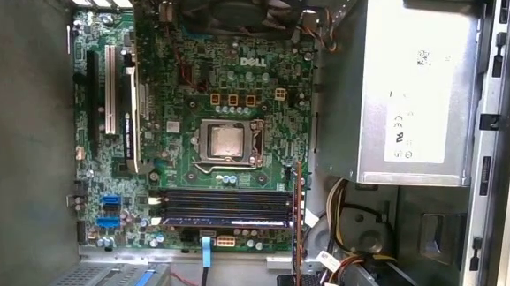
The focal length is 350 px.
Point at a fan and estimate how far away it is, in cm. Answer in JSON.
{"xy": [230, 5], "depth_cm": 24.8}
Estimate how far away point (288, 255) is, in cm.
40.0
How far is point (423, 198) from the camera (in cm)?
32.8
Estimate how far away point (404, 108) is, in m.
0.236
